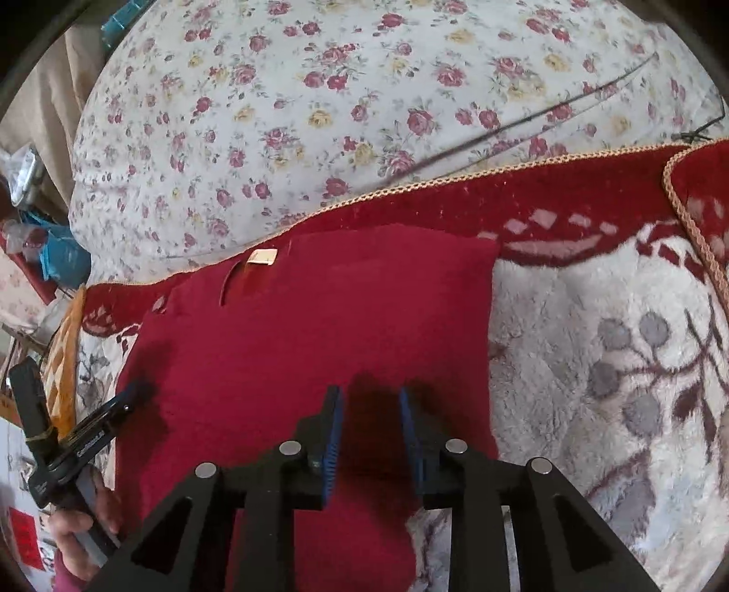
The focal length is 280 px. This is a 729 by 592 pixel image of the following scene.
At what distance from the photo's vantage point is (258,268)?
272 mm

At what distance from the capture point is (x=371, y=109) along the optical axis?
0.22m

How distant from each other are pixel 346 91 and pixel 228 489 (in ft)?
1.05

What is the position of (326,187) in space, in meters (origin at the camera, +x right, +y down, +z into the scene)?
(-0.045, -0.149, 0.280)

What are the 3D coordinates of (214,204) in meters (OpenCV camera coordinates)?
(-0.207, -0.162, 0.317)

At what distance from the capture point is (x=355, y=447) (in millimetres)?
122

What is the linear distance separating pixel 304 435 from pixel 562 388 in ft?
0.40

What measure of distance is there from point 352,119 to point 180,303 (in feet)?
0.95

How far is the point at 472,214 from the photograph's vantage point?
0.22 metres

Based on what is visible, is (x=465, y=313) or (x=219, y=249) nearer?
(x=465, y=313)

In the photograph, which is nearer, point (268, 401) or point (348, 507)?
point (348, 507)

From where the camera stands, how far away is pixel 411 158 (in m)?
0.24

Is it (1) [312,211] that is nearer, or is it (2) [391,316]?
(2) [391,316]

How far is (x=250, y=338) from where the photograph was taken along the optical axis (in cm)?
18.9

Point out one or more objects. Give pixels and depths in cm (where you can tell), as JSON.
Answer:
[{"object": "plush blanket", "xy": [592, 364], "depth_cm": 11.0}, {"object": "thin dark cable", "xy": [507, 126]}]

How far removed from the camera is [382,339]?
0.15 m

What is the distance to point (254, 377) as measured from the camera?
16.7cm

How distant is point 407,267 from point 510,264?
0.07 m
